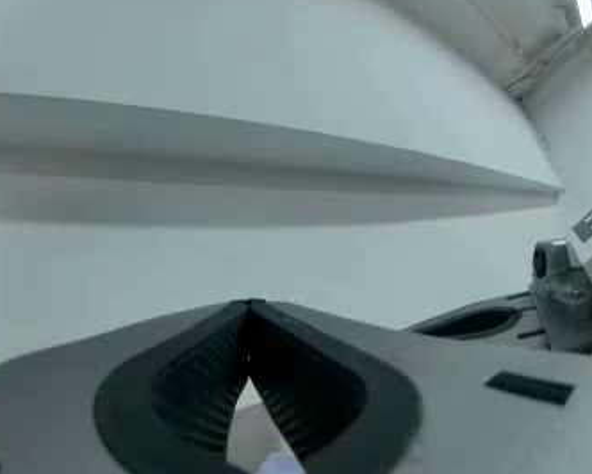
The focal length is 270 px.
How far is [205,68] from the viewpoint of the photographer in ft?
1.353

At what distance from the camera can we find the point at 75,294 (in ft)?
1.147

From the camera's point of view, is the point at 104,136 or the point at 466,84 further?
the point at 466,84

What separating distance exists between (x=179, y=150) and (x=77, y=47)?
270mm

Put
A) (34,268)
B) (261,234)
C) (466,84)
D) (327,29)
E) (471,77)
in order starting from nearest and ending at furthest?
(34,268) → (261,234) → (327,29) → (466,84) → (471,77)

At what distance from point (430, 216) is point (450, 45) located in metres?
2.141

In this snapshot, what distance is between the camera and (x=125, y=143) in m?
0.405

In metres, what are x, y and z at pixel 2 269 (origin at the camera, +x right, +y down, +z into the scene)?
(-0.453, 0.084, 0.285)

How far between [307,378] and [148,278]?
1.379ft

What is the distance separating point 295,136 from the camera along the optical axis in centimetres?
51.3

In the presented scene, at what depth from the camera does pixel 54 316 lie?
323mm

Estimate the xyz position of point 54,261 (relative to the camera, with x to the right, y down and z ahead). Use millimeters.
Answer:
(-384, 61, 339)

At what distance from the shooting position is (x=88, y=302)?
0.359 meters

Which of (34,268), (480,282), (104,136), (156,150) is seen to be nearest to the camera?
(34,268)

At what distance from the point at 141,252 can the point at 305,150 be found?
0.399 m

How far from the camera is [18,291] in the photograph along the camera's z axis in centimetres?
29.6

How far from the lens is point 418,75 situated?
39.93 inches

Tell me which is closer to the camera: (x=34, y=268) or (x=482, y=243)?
(x=34, y=268)

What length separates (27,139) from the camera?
311mm

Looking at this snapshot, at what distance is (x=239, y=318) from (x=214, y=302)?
399 mm

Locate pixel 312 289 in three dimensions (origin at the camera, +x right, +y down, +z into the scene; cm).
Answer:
(3.7, 11.4, 60.0)

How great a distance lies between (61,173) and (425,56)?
1.725m

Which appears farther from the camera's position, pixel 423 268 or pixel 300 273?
pixel 423 268
